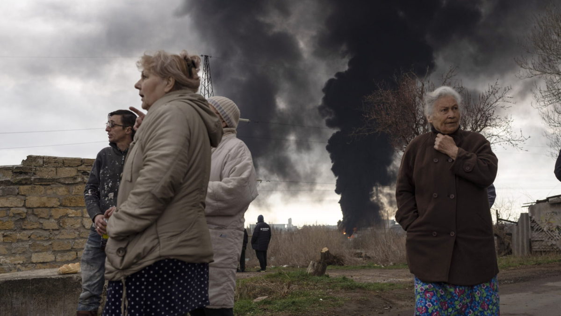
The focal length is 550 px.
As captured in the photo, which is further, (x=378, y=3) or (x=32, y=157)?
(x=378, y=3)

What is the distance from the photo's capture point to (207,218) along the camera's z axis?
342 cm

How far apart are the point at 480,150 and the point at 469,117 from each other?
15205 mm

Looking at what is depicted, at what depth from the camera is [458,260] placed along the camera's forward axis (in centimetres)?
319

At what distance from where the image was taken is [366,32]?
64812 mm

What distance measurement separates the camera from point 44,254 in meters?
9.70

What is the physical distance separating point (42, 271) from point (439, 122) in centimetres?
495

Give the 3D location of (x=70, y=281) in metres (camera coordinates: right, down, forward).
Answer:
(-2.19, 1.28, 5.75)

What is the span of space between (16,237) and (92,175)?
6.00 meters

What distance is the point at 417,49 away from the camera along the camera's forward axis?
57125 millimetres

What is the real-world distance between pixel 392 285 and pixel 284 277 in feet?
6.32

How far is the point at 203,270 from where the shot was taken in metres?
2.58

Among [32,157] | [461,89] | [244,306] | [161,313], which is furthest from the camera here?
[461,89]

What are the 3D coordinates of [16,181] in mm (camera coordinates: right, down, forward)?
(-4697, 424, 9781)

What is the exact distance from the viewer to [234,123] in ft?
12.6

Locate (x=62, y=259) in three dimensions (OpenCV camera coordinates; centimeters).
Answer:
(-388, 181, 980)

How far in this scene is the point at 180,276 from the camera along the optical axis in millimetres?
2420

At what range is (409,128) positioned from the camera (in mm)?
16844

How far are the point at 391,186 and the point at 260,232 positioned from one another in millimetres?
51101

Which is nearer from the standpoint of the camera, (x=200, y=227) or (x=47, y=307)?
(x=200, y=227)

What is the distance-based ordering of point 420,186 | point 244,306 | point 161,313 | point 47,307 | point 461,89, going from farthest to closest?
point 461,89, point 244,306, point 47,307, point 420,186, point 161,313

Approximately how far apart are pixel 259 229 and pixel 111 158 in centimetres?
1502

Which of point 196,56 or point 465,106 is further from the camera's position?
point 465,106
